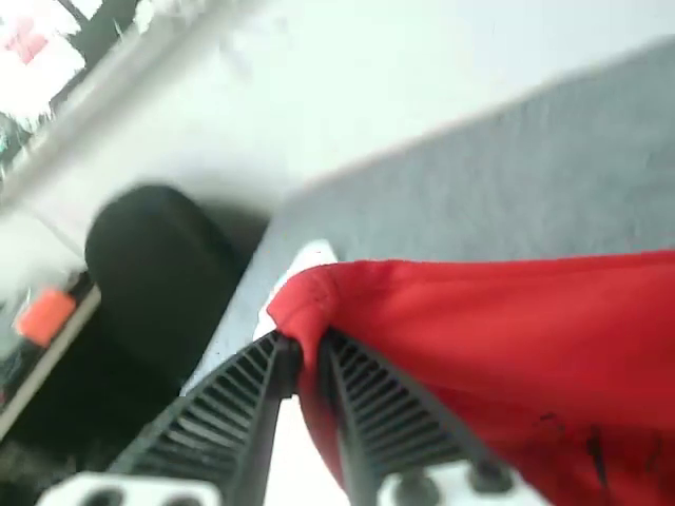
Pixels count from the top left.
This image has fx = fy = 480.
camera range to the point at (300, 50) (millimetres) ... 523
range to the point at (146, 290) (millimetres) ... 754
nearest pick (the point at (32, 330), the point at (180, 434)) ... point at (180, 434)
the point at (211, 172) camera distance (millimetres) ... 733
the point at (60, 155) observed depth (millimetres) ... 813
